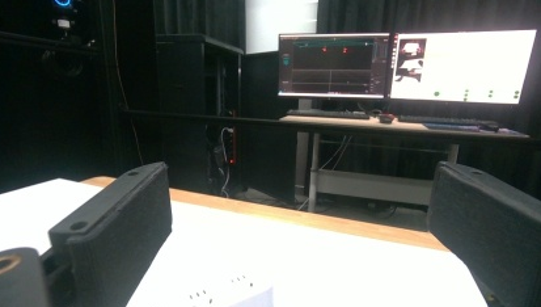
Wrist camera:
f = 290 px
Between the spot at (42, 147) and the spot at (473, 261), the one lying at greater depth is the spot at (42, 147).
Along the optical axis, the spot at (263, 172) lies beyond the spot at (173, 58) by 0.5 m.
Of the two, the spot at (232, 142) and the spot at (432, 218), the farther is the spot at (232, 142).
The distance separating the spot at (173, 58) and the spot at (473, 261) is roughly 1.8 m.
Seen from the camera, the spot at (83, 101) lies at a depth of 1.3 m.
